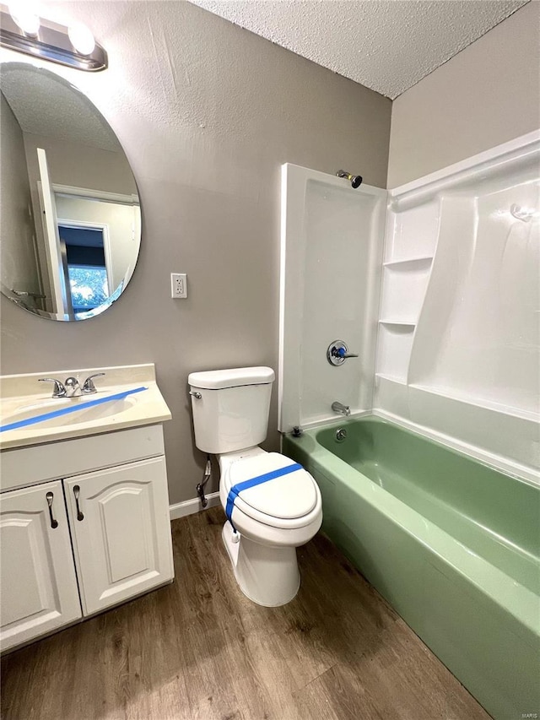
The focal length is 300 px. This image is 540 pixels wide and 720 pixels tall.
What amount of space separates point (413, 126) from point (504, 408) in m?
1.62

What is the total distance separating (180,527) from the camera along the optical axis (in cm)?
159

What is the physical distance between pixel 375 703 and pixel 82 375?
61.1 inches

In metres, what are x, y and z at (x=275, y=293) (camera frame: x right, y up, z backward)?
(0.03, 0.37, -1.66)

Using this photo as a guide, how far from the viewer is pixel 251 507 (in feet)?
3.58

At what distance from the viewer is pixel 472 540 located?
1.41m

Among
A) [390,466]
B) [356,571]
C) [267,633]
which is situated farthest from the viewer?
[390,466]

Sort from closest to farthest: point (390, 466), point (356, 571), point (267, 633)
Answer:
point (267, 633)
point (356, 571)
point (390, 466)

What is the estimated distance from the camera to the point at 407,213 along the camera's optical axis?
1838 millimetres

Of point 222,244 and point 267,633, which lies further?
point 222,244

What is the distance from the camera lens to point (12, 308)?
116 centimetres

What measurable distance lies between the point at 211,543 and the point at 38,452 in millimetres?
951

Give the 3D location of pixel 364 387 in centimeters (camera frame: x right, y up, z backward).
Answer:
(65, -19, -208)

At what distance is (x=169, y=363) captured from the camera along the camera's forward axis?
148 centimetres

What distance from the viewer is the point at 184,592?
1.25m

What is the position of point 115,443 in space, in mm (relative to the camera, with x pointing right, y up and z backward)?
(-526, -284, -1019)

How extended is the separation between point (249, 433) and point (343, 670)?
92cm

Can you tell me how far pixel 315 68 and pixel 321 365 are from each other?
1.58 meters

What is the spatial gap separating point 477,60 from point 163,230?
1.67 m

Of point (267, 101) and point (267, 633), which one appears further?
point (267, 101)

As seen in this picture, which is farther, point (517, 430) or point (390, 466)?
point (390, 466)

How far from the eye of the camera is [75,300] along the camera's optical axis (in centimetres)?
125

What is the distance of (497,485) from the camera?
142 cm
